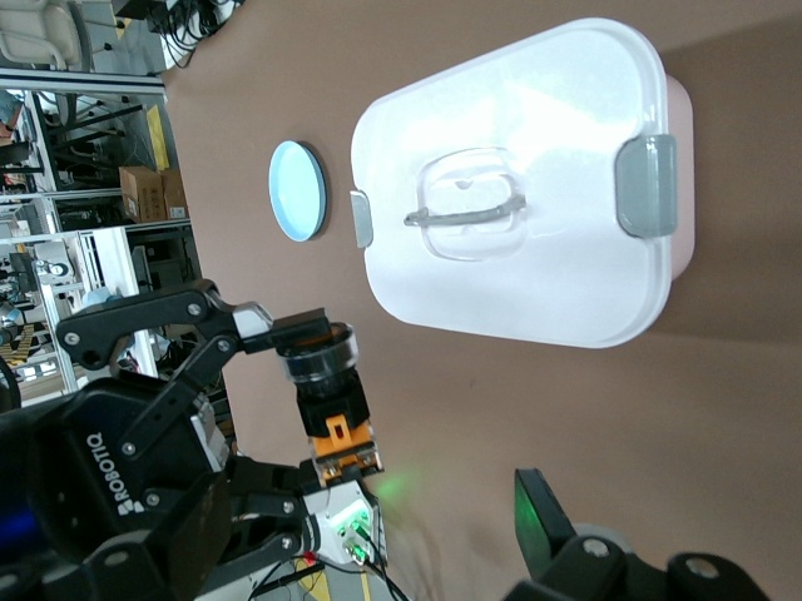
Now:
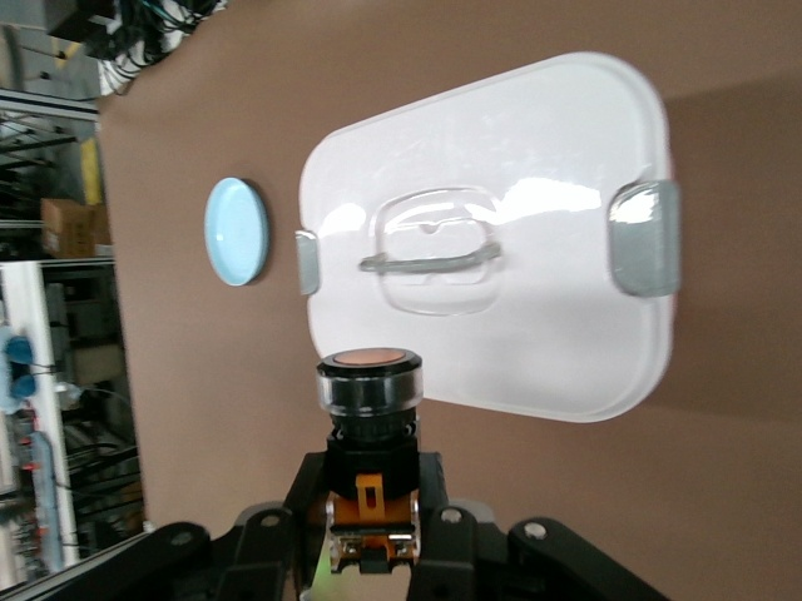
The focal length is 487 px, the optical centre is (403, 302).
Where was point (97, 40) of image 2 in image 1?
[158, 17]
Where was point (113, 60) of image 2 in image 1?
[173, 34]
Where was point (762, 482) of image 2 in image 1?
[775, 400]
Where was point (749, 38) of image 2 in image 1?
out of view
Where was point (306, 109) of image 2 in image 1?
[352, 71]
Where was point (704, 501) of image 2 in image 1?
[723, 418]
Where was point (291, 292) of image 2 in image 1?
[349, 245]
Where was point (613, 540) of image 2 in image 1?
[641, 455]
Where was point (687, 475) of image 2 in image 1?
[707, 396]
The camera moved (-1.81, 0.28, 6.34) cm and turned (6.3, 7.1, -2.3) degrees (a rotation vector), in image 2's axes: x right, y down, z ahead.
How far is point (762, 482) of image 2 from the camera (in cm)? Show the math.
Match in image 1: (775, 400)
Lens distortion: small
Without the rotation = (775, 400) rotated by (-6.3, -7.1, 2.3) degrees = (691, 460)
Parallax in x = 691 - 762 = -71 px
Pixels from centre = 691 - 403 = 288 px
Depth = (focal length × move right - pixels from centre × move ahead) / parallax = (487 × (-1.81) - 288 × 6.34) / (-71) = (-881.47 - 1825.92) / (-71) = -2707.39 / (-71) = 38.1 cm
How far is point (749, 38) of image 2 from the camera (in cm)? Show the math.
Match in image 1: out of view, so can't triangulate
Depth by eye ≈ 35.6 cm
